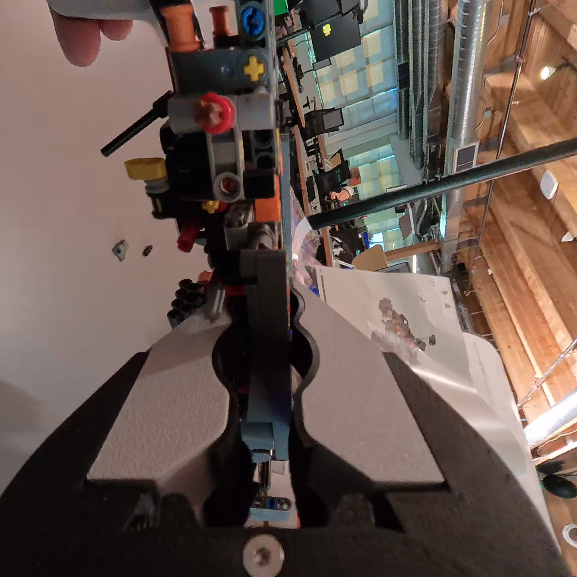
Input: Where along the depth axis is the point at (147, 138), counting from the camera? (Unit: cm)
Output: The distance from the camera to the point at (147, 138) comes out to 43.7 cm.
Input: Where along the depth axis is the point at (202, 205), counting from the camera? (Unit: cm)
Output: The z-distance from the camera to the point at (202, 205) is 10.1 cm.
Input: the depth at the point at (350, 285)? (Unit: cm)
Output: The distance from the camera to the point at (350, 285) comes out to 39.1 cm.
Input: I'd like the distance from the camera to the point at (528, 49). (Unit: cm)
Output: The depth of the point at (528, 49) is 477.4 cm.
